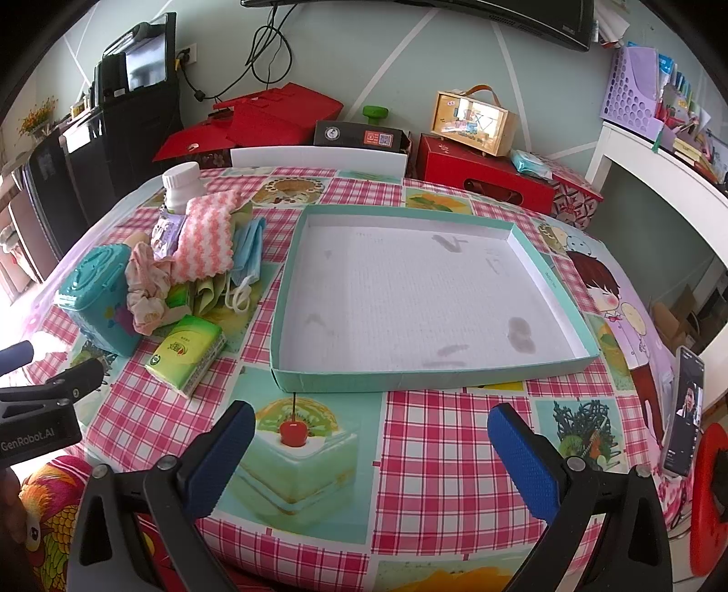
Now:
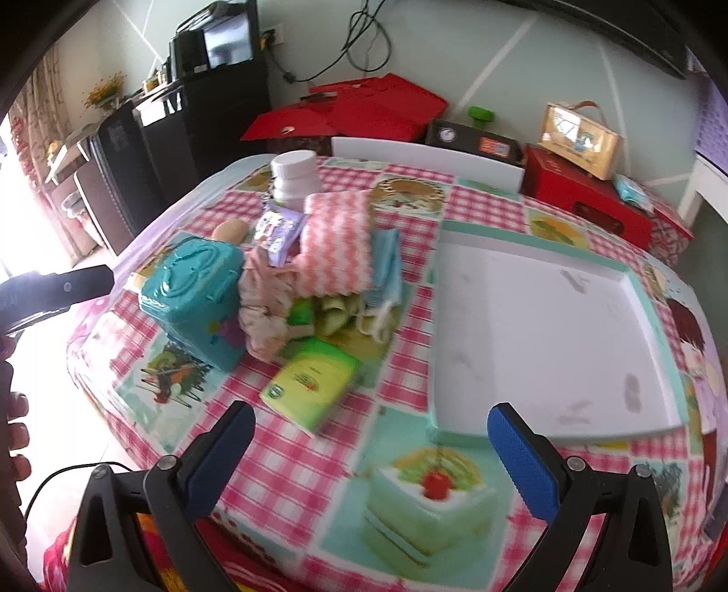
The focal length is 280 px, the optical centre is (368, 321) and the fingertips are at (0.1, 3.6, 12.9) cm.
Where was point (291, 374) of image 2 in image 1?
[167, 344]
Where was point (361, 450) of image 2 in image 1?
[224, 405]
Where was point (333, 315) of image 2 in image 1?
[205, 296]
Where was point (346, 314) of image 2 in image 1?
[214, 293]
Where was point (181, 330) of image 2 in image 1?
[85, 316]
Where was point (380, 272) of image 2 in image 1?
[242, 254]
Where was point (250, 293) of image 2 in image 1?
[133, 280]
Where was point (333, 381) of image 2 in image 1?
[197, 345]
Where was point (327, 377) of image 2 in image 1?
[193, 342]
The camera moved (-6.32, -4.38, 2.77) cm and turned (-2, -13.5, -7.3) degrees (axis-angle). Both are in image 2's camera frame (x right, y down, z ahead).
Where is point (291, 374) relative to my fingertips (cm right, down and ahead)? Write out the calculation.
Match in image 1: (167, 344)
Lens distortion: large, but it has little effect on this depth
With the camera's turn undone = (167, 344) rotated by (2, 13.5, 7.3) degrees = (253, 313)
Parallax in y = 313 - 374 = -61 px
Pixels from centre = 313 - 321 = -8 px
Depth = (focal length * move down - pixels from centre * move ahead) / parallax = (280 * (-4.38) - (-8) * 2.77) / (-61) = (-1226.4 - (-22.16)) / (-61) = -1204.24 / (-61) = 19.7 cm
Right of the camera ~ -5.7 cm
Down from the camera ~ 3.9 cm
From the fingertips = (right, down, depth) - fingertips = (-5.7, 3.9, 19.7) - (0.1, 3.6, 12.9) = (-5.8, 0.3, 6.8) cm
Is that point where the fingertips would close? no
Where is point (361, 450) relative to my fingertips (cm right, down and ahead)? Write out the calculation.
Match in image 1: (224, 405)
Lens distortion: large, but it has little effect on this depth
With the camera's turn undone = (224, 405) rotated by (2, 13.5, 7.3) degrees = (293, 374)
Parallax in y = 374 - 450 = -76 px
Pixels from centre = 374 - 321 = 53 px
Depth = (focal length * move down - pixels from centre * move ahead) / parallax = (280 * (-4.38) - 53 * 2.77) / (-76) = (-1226.4 - 146.81) / (-76) = -1373.21 / (-76) = 18.1 cm
Right of the camera ~ -0.5 cm
Down from the camera ~ 9.1 cm
From the fingertips = (right, down, depth) - fingertips = (-0.5, 9.1, 18.1) - (0.1, 3.6, 12.9) = (-0.6, 5.5, 5.2) cm
Is that point where the fingertips would close? no
